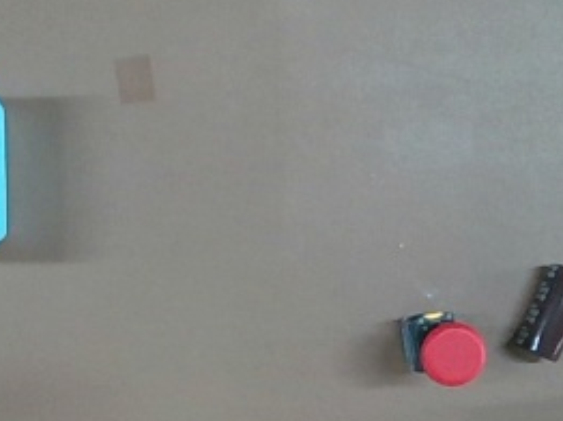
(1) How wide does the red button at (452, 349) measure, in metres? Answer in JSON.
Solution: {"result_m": 0.039}
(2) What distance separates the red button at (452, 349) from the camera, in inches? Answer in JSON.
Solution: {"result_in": 19.6}
